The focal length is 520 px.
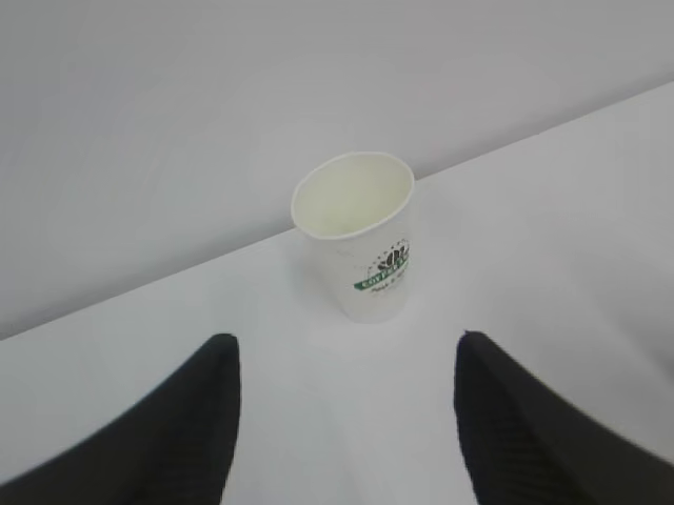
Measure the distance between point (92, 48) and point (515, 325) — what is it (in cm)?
36.1

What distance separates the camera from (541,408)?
0.278ft

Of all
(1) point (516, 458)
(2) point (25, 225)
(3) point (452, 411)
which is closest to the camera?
(1) point (516, 458)

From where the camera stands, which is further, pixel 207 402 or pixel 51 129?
pixel 51 129

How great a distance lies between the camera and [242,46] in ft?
1.293

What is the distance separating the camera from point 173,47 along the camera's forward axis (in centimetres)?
37.8

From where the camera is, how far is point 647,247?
0.417 metres

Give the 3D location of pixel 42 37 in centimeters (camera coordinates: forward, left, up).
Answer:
(34.4, 19.3, 13.1)

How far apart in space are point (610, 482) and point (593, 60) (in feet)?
1.839

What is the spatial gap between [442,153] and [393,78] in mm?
119

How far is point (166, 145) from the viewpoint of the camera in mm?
430

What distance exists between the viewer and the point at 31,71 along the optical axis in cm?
35.6

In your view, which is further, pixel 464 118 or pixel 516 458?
pixel 464 118

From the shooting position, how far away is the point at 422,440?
1.122 ft

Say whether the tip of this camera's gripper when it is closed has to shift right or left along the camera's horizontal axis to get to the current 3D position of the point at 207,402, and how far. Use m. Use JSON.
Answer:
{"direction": "left", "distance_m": 0.026}

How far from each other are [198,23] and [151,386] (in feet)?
0.911

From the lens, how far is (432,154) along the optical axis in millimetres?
545

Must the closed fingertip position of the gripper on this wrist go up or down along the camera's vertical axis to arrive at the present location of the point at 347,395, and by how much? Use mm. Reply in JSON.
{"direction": "down", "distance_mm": 84}

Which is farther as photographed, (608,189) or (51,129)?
(608,189)

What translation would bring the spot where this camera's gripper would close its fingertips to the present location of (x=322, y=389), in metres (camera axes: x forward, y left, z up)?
(0.261, 0.013, -0.082)

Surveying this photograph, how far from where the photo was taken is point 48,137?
392mm

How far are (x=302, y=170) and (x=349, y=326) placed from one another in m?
0.165

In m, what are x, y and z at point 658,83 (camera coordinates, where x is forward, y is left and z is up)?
(0.591, -0.363, 0.172)

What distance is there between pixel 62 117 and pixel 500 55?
0.377m

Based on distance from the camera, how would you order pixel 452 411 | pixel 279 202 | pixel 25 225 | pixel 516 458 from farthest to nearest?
pixel 279 202, pixel 25 225, pixel 452 411, pixel 516 458

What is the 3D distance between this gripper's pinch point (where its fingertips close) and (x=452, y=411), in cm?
25.9

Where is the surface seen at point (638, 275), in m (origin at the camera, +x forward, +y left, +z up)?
(0.401, -0.231, -0.030)
